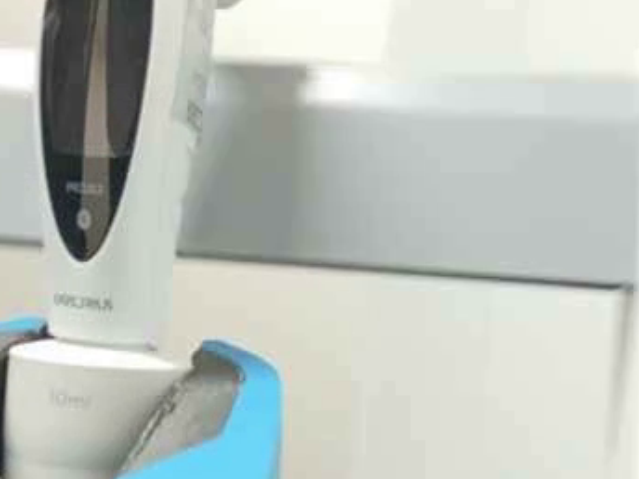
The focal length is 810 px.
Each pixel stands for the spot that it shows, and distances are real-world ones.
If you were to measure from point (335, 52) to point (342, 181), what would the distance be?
820mm

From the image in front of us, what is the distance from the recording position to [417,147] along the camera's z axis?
0.621 feet

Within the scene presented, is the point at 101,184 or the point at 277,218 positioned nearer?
the point at 101,184

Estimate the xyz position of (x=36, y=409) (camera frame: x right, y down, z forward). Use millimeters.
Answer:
(-40, 24, 116)

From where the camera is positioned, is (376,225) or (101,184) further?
(376,225)

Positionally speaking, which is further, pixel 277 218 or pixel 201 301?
pixel 201 301

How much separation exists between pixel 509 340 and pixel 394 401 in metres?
0.122

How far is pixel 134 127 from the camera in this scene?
118mm

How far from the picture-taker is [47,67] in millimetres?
117

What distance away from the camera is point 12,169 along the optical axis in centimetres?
20.9

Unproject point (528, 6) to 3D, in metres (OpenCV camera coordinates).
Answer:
(0.083, -0.093, 0.327)

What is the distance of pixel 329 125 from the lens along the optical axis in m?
0.193

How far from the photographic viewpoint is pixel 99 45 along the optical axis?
0.381 ft

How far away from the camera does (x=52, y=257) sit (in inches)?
4.77

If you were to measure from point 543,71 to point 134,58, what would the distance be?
0.759 ft

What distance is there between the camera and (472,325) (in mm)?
343

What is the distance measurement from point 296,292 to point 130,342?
855 millimetres

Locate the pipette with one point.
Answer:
[181,69]
